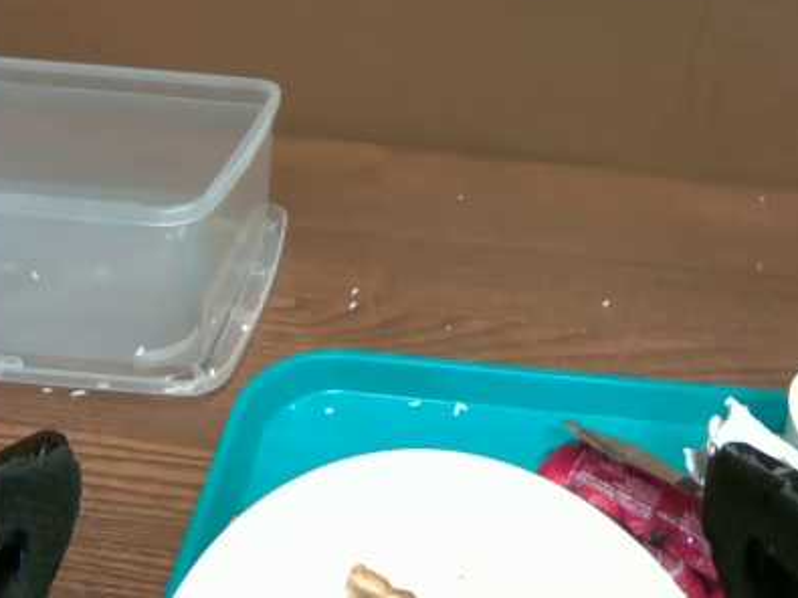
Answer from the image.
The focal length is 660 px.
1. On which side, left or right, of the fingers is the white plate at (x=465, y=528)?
right
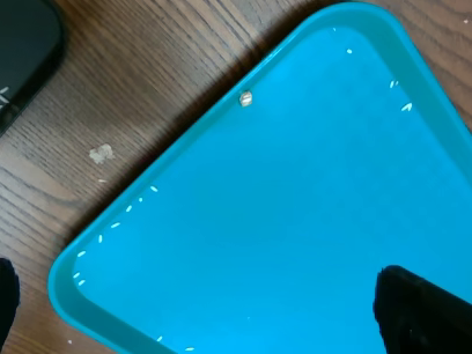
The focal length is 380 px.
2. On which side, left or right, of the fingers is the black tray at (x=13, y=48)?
left
